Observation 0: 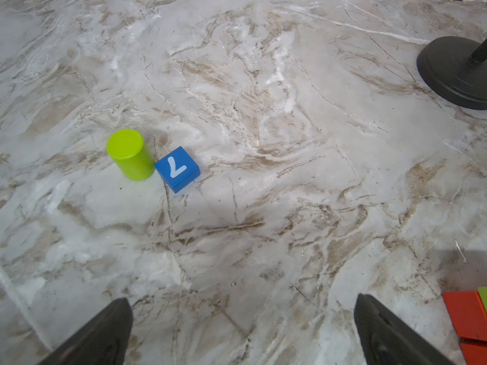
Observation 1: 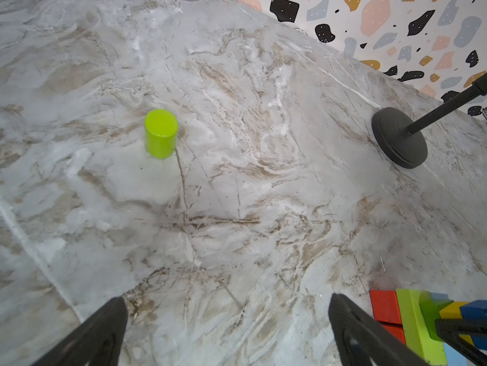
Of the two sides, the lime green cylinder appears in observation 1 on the left.
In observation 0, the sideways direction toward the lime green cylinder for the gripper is left.
